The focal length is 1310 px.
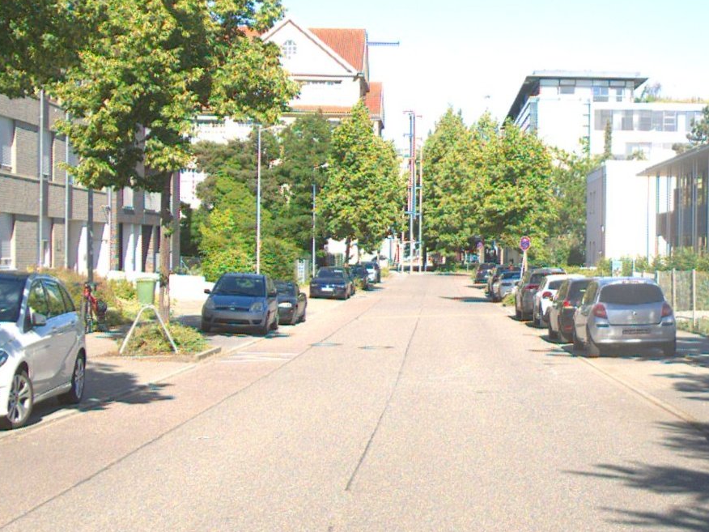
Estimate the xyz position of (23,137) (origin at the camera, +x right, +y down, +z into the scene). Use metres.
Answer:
(-11.49, -4.27, 46.97)

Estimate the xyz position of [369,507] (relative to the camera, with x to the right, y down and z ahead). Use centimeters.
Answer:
(11, 158, 898)

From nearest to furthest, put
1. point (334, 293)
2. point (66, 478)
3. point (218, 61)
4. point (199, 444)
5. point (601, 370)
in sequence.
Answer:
point (66, 478) → point (199, 444) → point (601, 370) → point (218, 61) → point (334, 293)

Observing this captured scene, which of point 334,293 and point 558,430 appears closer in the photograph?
point 558,430

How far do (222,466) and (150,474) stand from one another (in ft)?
2.12

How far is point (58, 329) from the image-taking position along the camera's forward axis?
15.3m

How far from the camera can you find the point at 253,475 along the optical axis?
10352 millimetres

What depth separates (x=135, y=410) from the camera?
15.8 metres

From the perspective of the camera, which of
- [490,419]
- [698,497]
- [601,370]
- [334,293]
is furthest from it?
[334,293]

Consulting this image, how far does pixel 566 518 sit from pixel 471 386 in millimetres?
10106

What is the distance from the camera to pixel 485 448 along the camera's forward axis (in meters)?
11.9

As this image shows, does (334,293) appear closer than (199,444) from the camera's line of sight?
No

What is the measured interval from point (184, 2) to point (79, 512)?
51.9 feet

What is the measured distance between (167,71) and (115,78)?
3.09 ft

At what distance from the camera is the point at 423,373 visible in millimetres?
20799

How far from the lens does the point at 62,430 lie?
45.7ft

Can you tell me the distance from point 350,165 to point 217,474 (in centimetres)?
6437

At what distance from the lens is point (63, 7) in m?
12.2

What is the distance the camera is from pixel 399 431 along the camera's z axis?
13232 millimetres

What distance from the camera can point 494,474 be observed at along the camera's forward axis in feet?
33.8

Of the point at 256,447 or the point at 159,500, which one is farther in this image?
the point at 256,447

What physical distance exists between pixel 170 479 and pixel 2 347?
3.82 metres

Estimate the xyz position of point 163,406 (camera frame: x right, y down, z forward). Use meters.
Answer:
(-2.33, 1.65, 16.38)
